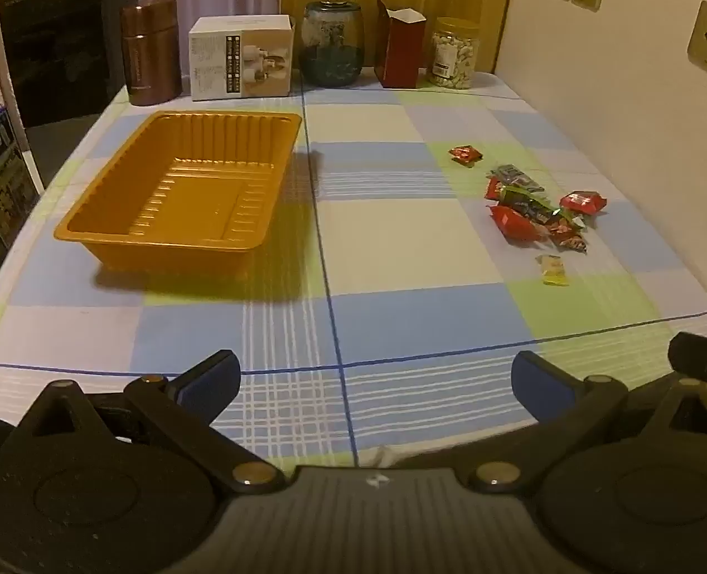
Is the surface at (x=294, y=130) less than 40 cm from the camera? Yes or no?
No

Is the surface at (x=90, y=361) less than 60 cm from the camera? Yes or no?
Yes

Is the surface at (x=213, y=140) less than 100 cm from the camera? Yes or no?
Yes

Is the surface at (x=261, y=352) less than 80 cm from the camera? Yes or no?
Yes

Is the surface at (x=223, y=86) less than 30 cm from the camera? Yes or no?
No

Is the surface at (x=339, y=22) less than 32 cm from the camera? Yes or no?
No

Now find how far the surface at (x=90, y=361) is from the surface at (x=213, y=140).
33.7 cm

